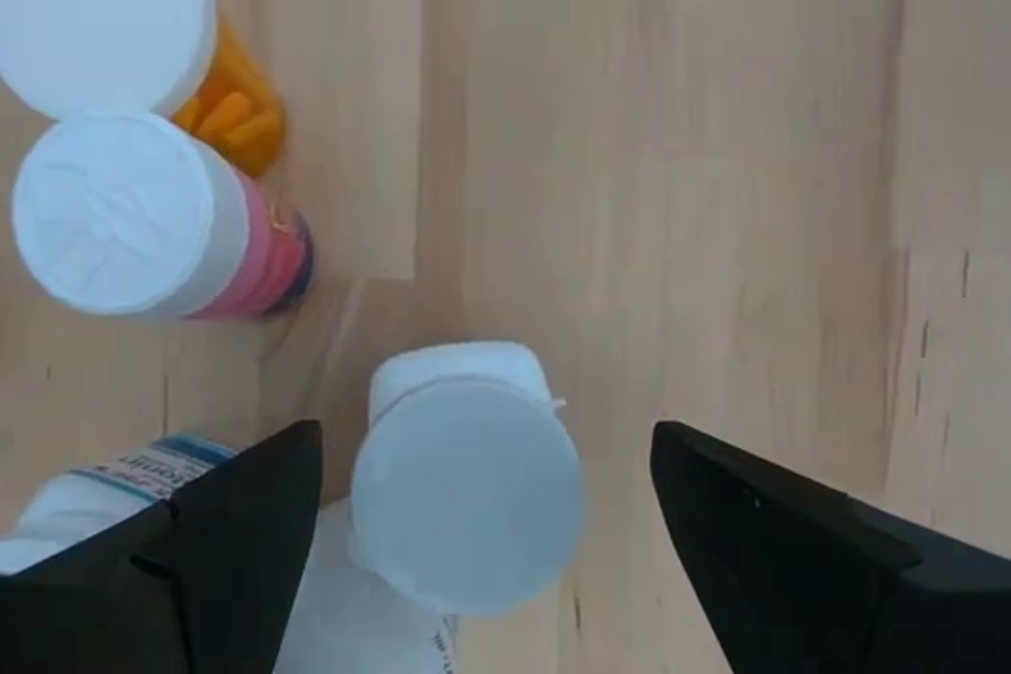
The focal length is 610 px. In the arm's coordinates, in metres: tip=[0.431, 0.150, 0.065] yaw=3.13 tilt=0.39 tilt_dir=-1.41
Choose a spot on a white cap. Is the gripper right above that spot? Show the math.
White cap: pixel (98, 53)
Going straight down, the gripper lands at: (496, 444)
Offset right in the picture ≈ -0.078 m
Offset up in the picture ≈ 0.075 m
Picture right, in the arm's axes = (cos(yaw), sin(yaw)) = (cos(3.13), sin(3.13)) = (-1.000, 0.012)
Picture up, in the arm's axes = (-sin(yaw), cos(yaw)) = (-0.012, -1.000)
Move = offset right * picture right + offset up * picture up = -0.078 * (-1.000, 0.012) + 0.075 * (-0.012, -1.000) = (0.077, -0.076) m
Goal = tip + move = (0.431, 0.150) + (0.077, -0.076) = (0.508, 0.074) m
Distance to move = sqrt(0.077^2 + (-0.076)^2) = 0.108 m
Lined up (within 0.02 m)? 0.108 >= 0.02, so no
